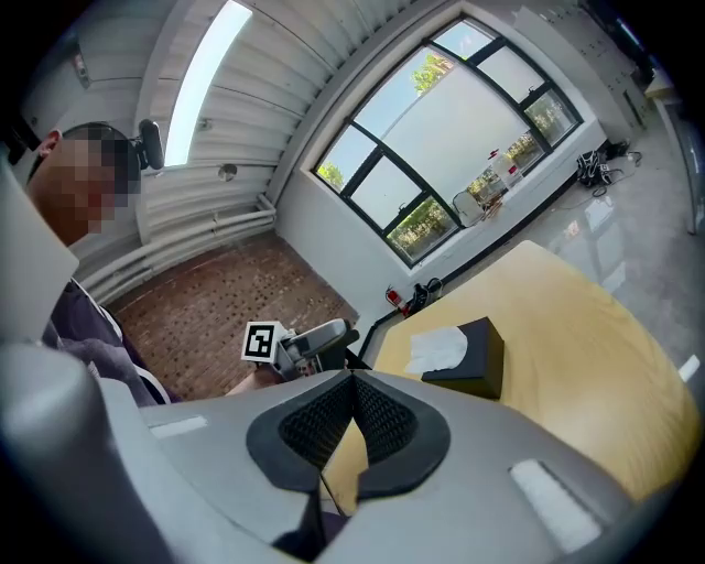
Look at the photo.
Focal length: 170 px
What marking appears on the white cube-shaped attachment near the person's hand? It bears a black-and-white square fiducial marker.
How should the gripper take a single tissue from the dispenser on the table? Pinch it gently and pull upward.
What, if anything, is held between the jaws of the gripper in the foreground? Nothing.
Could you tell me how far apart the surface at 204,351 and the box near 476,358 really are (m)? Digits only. 1.86
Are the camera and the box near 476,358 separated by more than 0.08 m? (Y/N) Y
